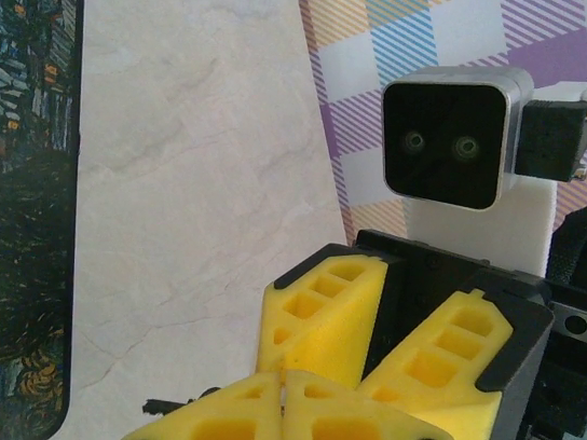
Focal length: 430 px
From the camera's point of view, is the surface at 100,203 more than 10 cm away?

Yes.

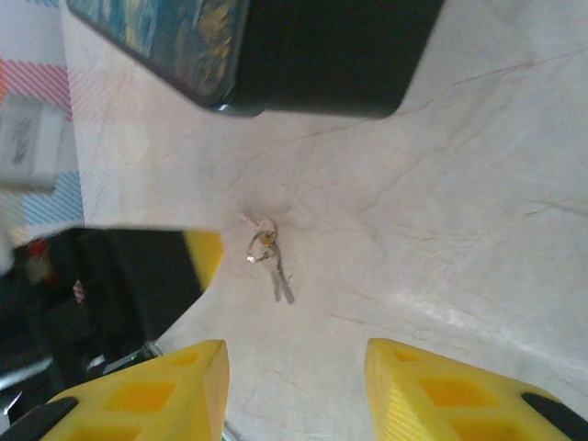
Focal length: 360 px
From the camera's point of view, is the surface at 562,291 more than 30 cm away?

No.

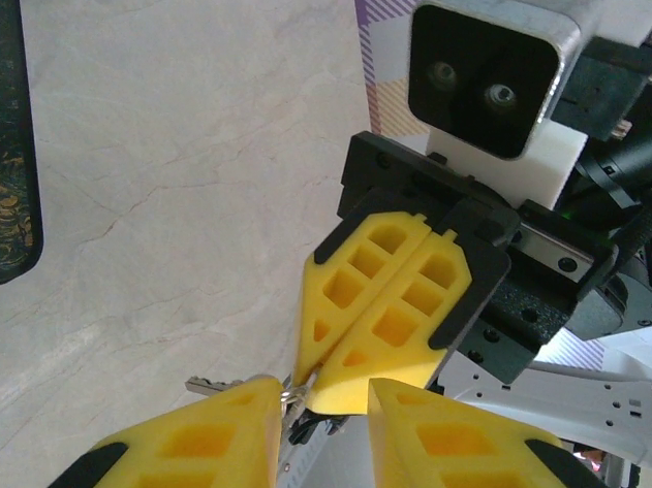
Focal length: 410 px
From the camera's point of view, is the surface at 252,330 more than 50 cm away?

No.

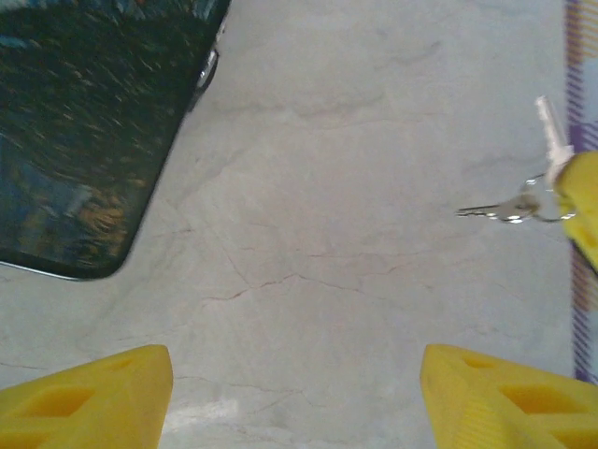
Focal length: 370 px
From the camera's point of view, is the surface at 556,349 more than 100 cm away?

No.

